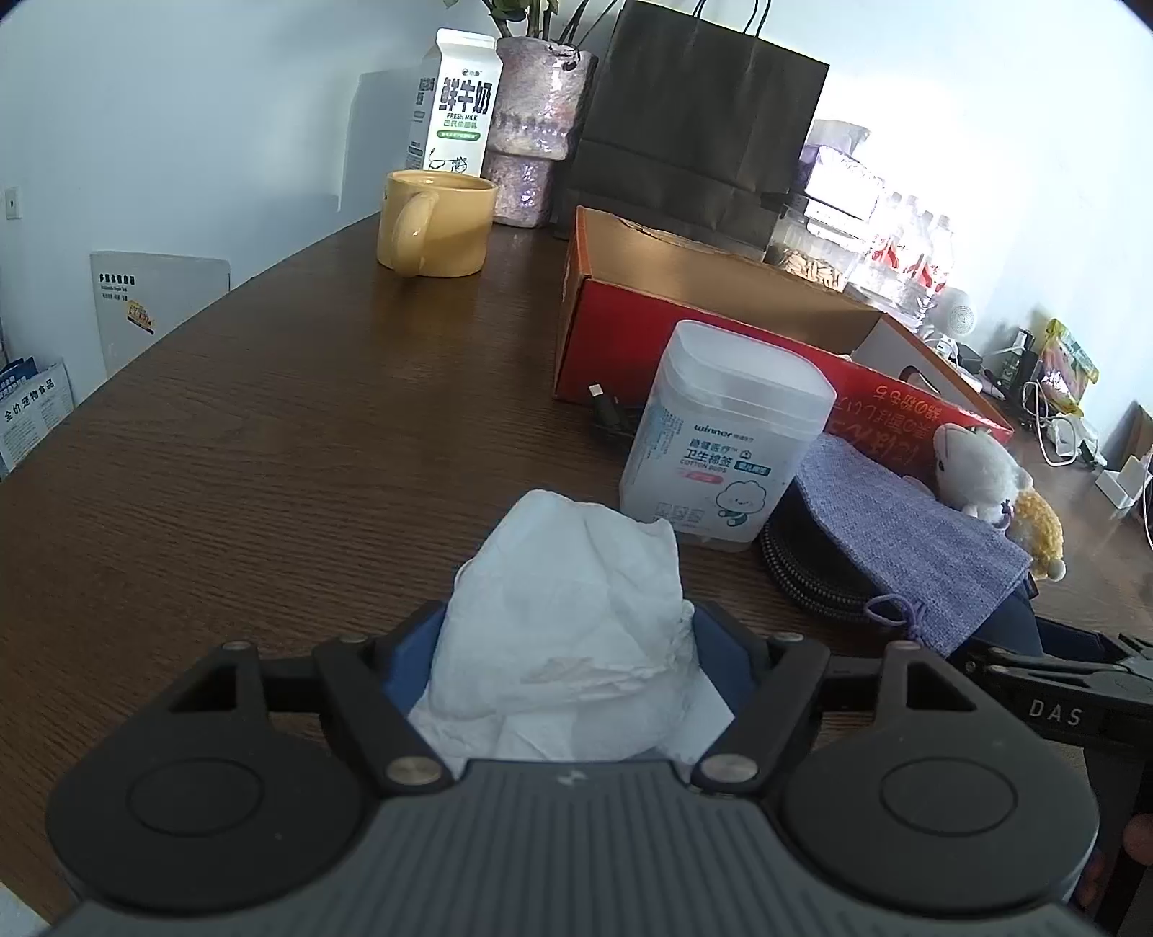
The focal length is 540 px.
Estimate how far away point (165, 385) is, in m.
0.224
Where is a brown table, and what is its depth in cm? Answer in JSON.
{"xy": [238, 447], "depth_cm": 20.5}
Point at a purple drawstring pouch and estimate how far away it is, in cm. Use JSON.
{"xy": [916, 541], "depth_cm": 20.4}
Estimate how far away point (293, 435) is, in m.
0.221
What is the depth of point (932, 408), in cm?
28.2
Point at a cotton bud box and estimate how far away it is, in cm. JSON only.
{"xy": [725, 440], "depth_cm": 18.8}
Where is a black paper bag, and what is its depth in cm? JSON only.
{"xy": [692, 123], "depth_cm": 51.5}
